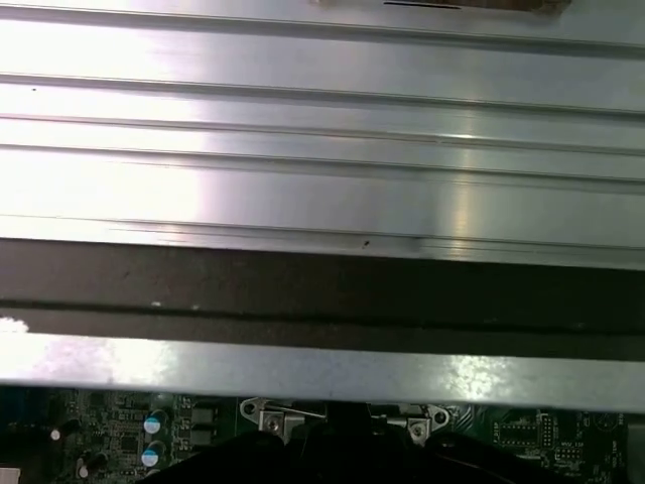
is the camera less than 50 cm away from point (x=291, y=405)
Yes.
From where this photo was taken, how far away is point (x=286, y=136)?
22.0 cm.
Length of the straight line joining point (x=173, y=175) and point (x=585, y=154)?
22.9 cm.
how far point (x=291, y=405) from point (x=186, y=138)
15.2 cm.
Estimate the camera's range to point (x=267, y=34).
22.1 cm.
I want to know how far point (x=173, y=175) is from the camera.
22.1 cm.
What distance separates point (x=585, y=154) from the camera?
22.0 cm.
